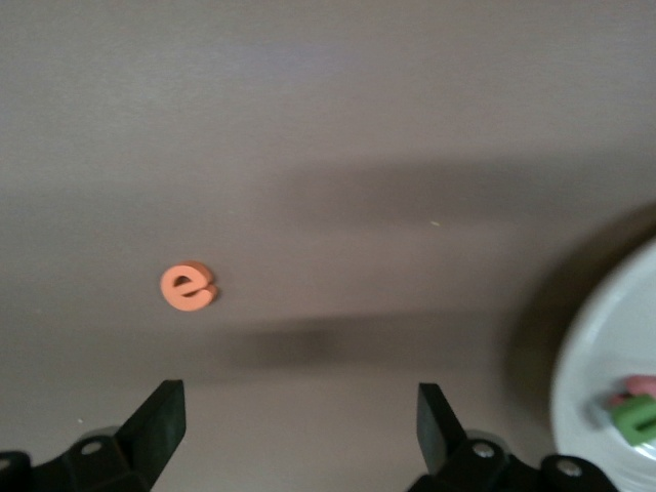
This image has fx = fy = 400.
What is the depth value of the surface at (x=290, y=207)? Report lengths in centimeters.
19.8 centimeters

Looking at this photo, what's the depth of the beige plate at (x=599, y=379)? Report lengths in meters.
0.211 meters

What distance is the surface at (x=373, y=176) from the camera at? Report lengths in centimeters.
19.2 centimeters

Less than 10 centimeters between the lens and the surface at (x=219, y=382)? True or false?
false

